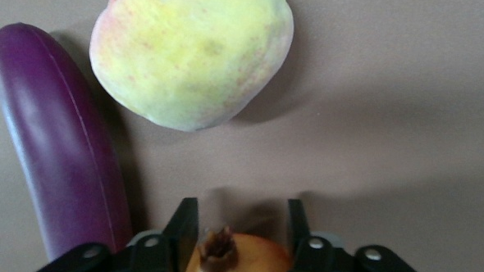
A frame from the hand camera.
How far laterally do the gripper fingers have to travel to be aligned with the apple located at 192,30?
left 0.5 inches
